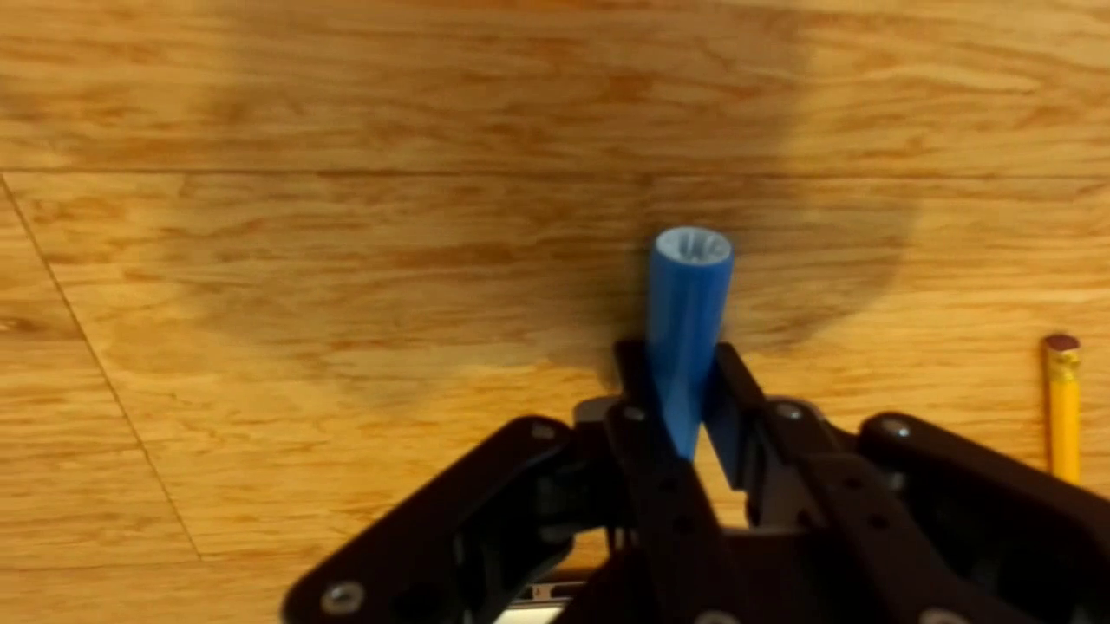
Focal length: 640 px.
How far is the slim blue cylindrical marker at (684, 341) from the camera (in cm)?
14.8
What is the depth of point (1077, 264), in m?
0.163
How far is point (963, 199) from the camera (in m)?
0.149
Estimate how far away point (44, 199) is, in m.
0.130
